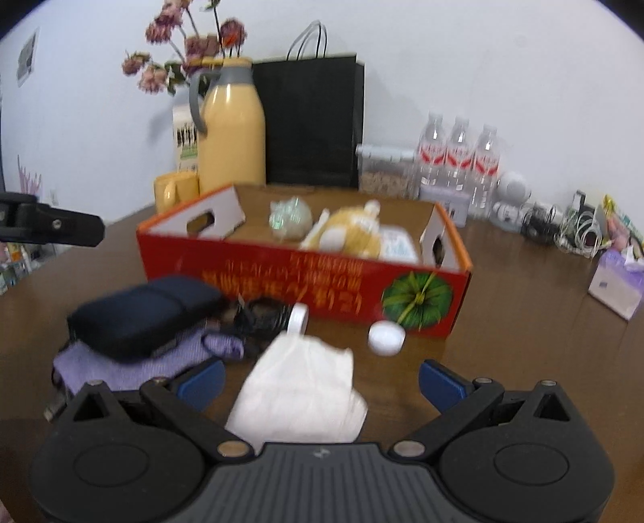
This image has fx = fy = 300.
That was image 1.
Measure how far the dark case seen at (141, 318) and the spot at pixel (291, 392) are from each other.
around 0.111 m
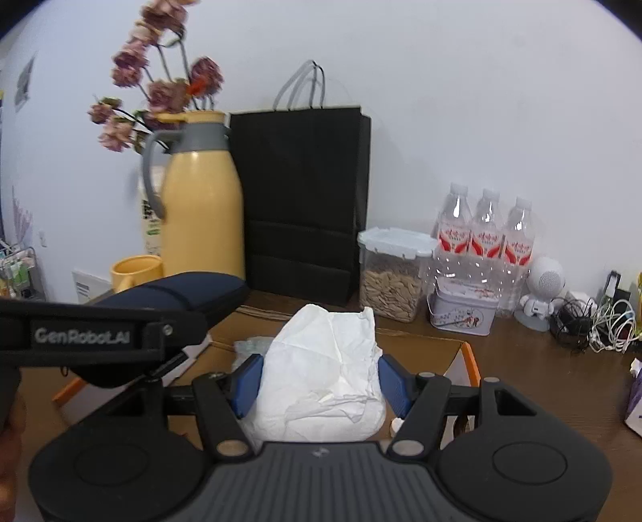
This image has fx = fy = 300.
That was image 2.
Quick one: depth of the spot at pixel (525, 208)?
around 0.425 m
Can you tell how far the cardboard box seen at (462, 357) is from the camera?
around 0.276 m
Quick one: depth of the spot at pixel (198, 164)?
around 0.368 m
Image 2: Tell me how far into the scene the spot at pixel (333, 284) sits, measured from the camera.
around 0.499 m
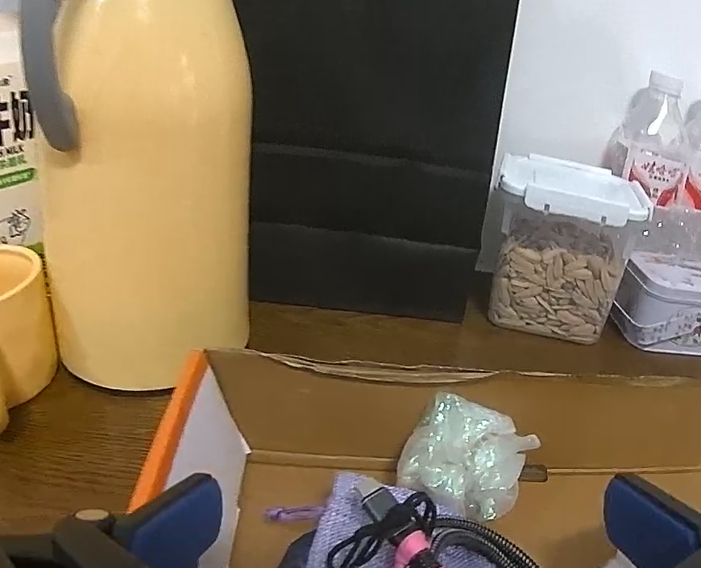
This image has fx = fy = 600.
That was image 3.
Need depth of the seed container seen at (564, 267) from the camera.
around 0.440 m
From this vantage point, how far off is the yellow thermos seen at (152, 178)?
around 0.315 m
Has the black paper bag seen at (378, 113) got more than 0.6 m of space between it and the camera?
nope
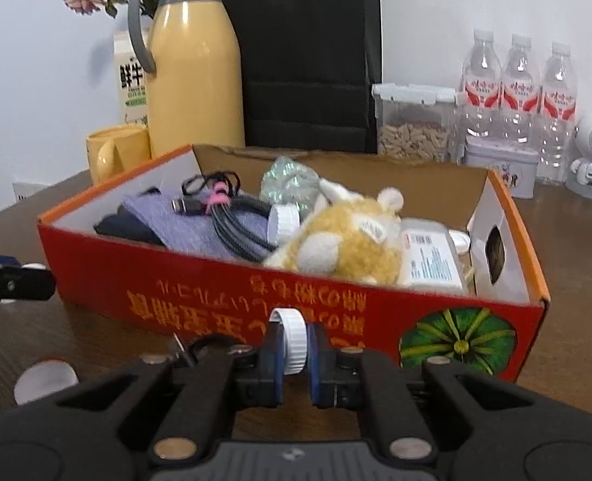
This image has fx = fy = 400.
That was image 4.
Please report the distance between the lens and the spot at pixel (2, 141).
around 1.097 m
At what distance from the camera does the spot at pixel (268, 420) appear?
around 0.192 m
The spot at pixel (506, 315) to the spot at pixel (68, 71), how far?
around 1.095 m
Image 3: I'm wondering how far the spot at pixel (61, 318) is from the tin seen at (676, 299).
around 0.460 m
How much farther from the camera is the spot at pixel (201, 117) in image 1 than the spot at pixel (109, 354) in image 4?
0.222 m
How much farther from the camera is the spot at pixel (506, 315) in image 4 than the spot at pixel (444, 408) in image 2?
0.092 m
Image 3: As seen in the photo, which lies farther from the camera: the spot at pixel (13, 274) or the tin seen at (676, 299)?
the tin seen at (676, 299)
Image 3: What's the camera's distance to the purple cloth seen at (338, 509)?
around 0.227 m
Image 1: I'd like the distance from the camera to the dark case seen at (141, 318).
around 0.173 m
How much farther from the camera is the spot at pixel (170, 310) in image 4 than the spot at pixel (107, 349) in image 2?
0.147 m
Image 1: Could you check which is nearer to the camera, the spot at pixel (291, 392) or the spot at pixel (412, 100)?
the spot at pixel (291, 392)
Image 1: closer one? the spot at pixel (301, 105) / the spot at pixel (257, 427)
the spot at pixel (257, 427)
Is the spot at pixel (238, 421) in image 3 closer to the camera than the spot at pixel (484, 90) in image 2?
yep
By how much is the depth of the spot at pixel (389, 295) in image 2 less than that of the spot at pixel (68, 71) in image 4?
0.404 m
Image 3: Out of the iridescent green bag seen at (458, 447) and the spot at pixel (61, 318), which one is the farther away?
the spot at pixel (61, 318)
